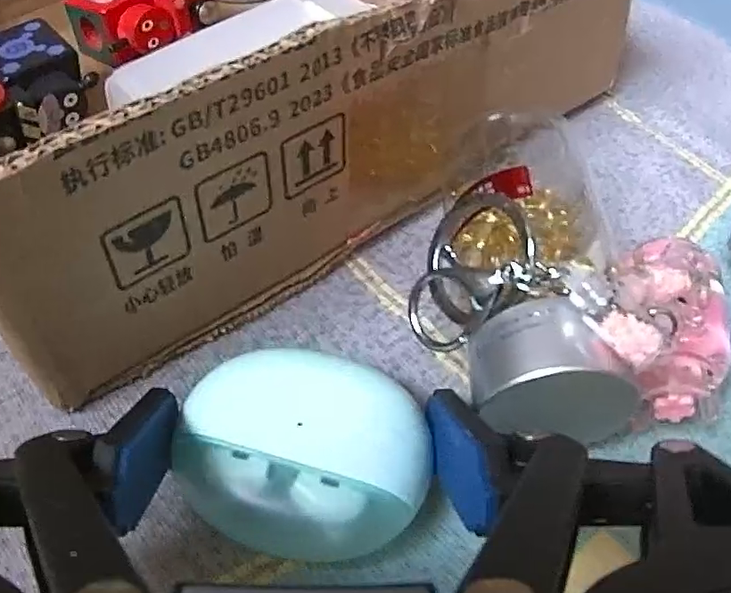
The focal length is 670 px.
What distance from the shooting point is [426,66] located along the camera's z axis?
0.17 meters

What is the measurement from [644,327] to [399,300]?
0.08 meters

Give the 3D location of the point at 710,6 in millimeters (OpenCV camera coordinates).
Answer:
(395, -313, 621)

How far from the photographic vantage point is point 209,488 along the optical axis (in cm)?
12.7

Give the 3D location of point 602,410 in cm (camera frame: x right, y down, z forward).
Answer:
(5.3, 2.6, 14.2)

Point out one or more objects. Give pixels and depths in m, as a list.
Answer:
- cardboard box (275,149): 0.154 m
- mint-green case (303,468): 0.124 m
- pink keychain (677,326): 0.149 m

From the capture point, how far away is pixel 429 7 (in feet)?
0.52

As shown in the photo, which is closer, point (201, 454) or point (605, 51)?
point (201, 454)

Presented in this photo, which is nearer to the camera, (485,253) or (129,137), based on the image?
(129,137)

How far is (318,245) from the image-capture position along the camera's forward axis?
188 millimetres

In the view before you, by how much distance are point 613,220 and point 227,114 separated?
145 mm

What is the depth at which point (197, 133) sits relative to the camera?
0.441 feet

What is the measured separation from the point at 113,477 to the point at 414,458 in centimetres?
5.9

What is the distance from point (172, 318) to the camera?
0.541ft

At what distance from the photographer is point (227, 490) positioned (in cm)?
12.6

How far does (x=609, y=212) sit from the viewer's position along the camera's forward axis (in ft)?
0.74

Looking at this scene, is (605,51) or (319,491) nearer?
(319,491)

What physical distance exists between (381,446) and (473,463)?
21 mm
